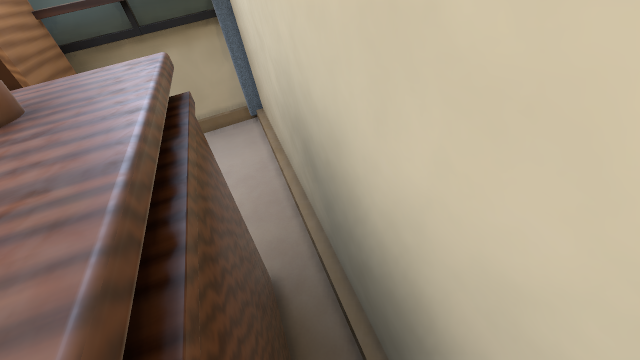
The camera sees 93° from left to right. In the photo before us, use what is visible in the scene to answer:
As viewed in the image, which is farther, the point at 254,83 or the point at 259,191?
the point at 254,83

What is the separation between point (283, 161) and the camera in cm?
152.3

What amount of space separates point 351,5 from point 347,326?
34.59 inches

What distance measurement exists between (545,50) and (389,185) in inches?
9.33

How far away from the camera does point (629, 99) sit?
0.111 m

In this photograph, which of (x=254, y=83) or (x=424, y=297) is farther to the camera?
(x=254, y=83)

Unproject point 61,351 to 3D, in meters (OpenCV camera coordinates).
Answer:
(-0.131, 0.087, 0.153)

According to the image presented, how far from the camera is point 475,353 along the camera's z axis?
11.64 inches

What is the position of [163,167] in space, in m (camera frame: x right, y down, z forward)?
(-0.222, -0.018, 0.430)

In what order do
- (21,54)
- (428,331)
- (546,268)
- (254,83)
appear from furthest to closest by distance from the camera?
(254,83) > (21,54) > (428,331) > (546,268)

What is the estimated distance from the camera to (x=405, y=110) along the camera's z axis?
0.267 meters

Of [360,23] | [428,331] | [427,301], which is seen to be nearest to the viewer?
[360,23]

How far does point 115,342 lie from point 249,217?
1213mm

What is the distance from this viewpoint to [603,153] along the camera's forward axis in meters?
0.126

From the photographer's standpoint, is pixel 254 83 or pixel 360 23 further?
pixel 254 83

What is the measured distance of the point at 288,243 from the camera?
1216mm

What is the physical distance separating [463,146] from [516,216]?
5.6cm

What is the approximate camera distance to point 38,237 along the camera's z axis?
0.749 ft

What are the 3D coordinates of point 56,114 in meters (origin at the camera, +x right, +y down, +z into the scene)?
(-0.398, -0.099, 0.457)

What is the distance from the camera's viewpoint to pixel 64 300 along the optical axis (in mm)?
177

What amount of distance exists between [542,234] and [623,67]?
94 millimetres

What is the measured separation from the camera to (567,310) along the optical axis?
0.171m

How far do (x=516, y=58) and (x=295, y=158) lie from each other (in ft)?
3.586
